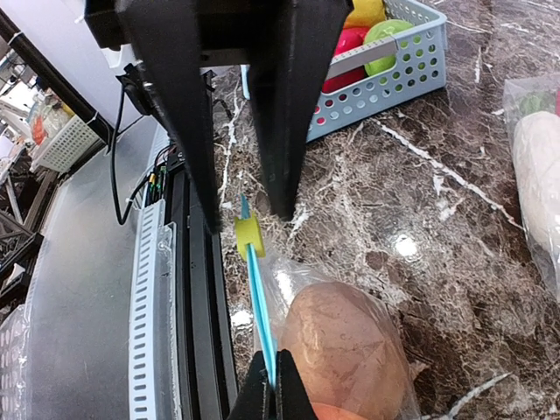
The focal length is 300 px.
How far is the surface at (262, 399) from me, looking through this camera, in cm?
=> roughly 6.5cm
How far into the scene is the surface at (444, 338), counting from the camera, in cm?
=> roughly 15.6cm
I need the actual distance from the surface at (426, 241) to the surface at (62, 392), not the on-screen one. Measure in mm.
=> roughly 441mm
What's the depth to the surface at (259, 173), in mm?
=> roughly 322mm
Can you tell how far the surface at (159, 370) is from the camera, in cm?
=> roughly 23.4cm
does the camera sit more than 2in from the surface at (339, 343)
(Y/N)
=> Y
